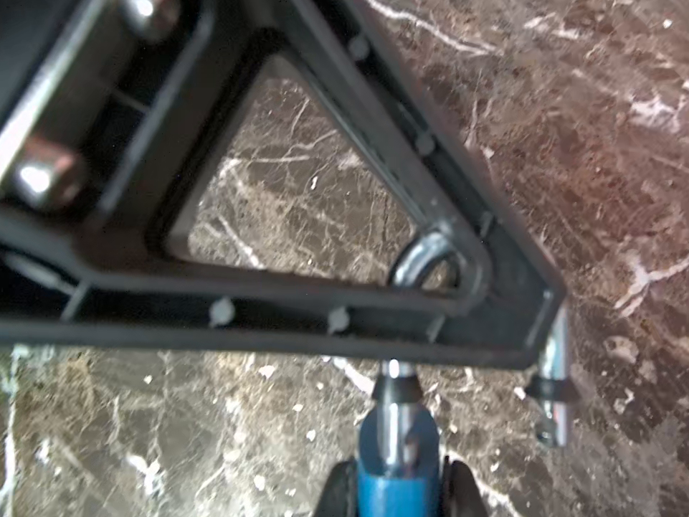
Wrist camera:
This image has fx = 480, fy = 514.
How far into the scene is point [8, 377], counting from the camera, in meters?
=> 0.348 meters
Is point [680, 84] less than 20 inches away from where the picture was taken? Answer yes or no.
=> Yes
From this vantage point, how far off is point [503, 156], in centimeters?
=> 31.8 centimeters
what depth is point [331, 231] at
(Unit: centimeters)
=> 32.9 centimeters
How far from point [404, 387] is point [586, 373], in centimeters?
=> 21.1 centimeters
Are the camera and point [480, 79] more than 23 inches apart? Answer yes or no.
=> No
